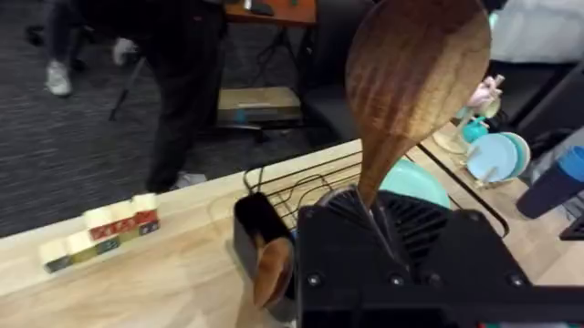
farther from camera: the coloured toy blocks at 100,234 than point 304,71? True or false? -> false
